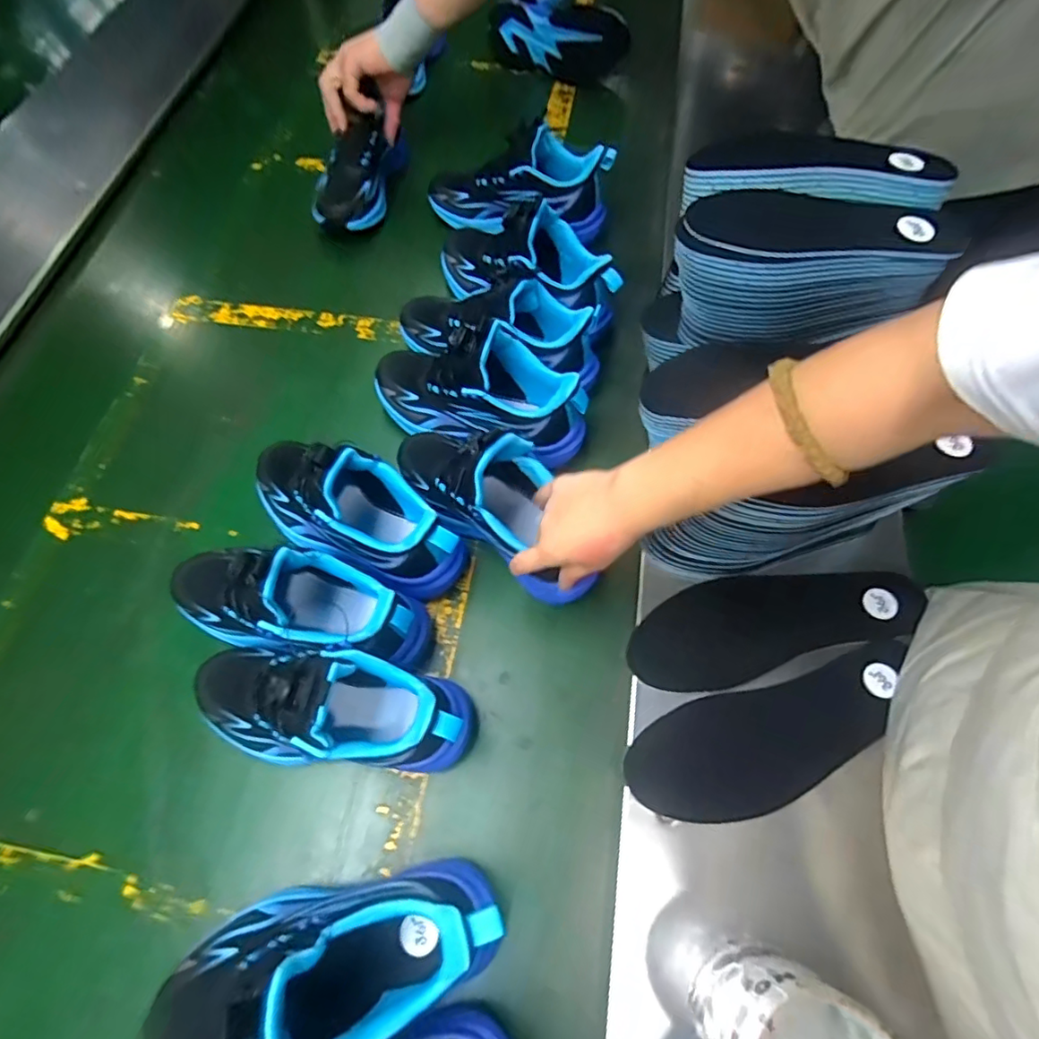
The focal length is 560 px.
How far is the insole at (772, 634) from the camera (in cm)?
48.2
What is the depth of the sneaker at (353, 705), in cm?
43.3
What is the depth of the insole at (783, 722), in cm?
44.0
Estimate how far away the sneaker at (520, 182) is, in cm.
71.0
